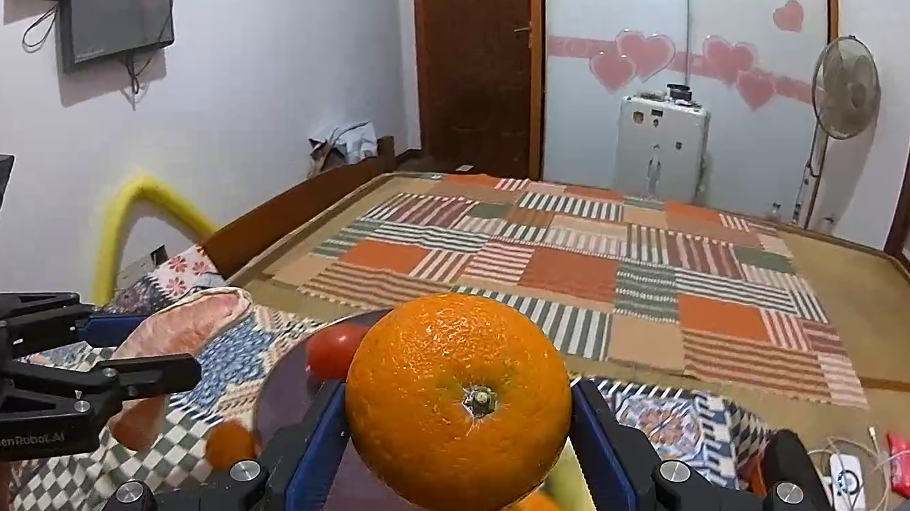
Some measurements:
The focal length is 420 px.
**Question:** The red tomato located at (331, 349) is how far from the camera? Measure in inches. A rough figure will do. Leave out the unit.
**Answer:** 10

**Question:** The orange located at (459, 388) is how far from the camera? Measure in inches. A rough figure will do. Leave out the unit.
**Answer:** 4

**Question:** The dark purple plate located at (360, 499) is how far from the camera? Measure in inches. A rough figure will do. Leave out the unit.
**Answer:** 8

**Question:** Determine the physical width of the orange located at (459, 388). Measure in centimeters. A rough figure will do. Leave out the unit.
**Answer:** 6

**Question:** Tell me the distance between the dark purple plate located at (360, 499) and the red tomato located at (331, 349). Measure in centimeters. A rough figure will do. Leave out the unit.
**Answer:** 10

